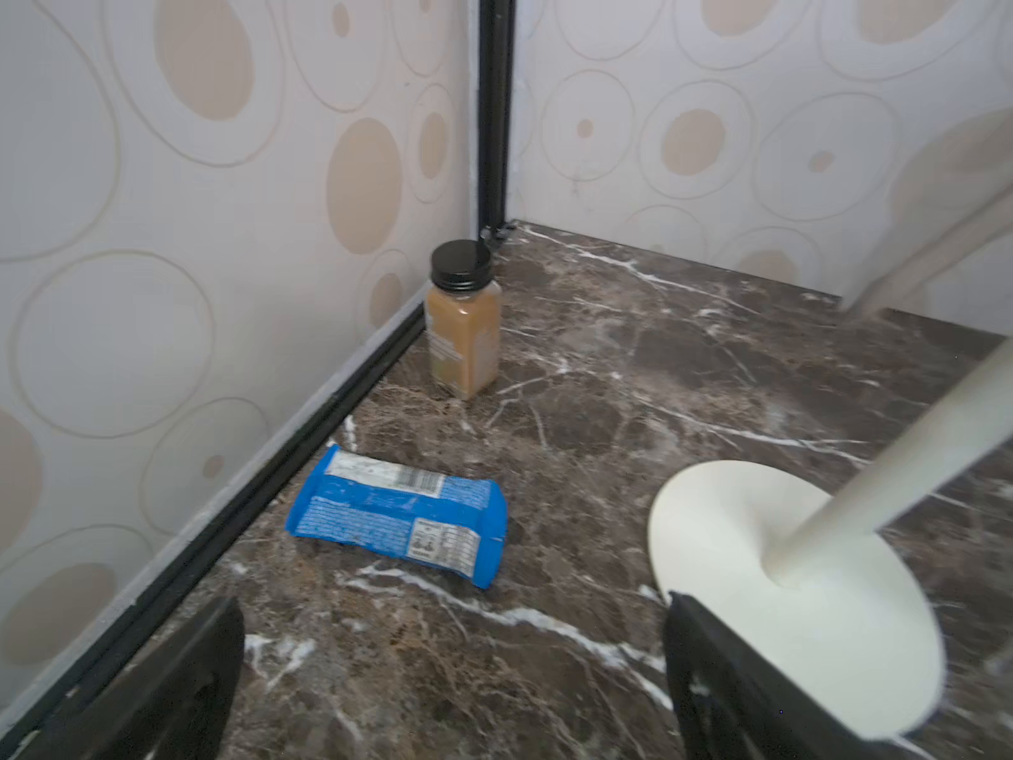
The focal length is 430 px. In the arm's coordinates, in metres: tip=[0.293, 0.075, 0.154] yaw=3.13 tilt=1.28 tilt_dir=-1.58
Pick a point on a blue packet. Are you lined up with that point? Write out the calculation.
Blue packet: pixel (401, 519)
Spot straight below the gripper: (458, 742)
Error right in the image ≈ -0.033 m
Error up in the image ≈ 0.099 m
Image right, in the arm's axes = (cos(yaw), sin(yaw)) = (cos(3.13), sin(3.13)) = (-1.000, 0.012)
Image up, in the arm's axes = (-sin(yaw), cos(yaw)) = (-0.012, -1.000)
Move = error right × image right + error up × image up = -0.033 × (-1.000, 0.012) + 0.099 × (-0.012, -1.000) = (0.032, -0.099) m
Target = tip + move = (0.293, 0.075) + (0.032, -0.099) = (0.325, -0.024) m
Distance to move = √(0.032² + (-0.099)²) = 0.104 m
Lined up (within 0.02 m)? 0.104 ≥ 0.02, so no
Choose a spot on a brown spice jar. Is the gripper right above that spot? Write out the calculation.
Brown spice jar: pixel (465, 322)
Spot straight below the gripper: (458, 742)
Error right in the image ≈ 0.008 m
Error up in the image ≈ 0.196 m
Image right, in the arm's axes = (cos(yaw), sin(yaw)) = (cos(3.13), sin(3.13)) = (-1.000, 0.012)
Image up, in the arm's axes = (-sin(yaw), cos(yaw)) = (-0.012, -1.000)
Move = error right × image right + error up × image up = 0.008 × (-1.000, 0.012) + 0.196 × (-0.012, -1.000) = (-0.010, -0.196) m
Target = tip + move = (0.293, 0.075) + (-0.010, -0.196) = (0.283, -0.121) m
Distance to move = √((-0.010)² + (-0.196)²) = 0.196 m
Lined up (within 0.02 m)? 0.196 ≥ 0.02, so no
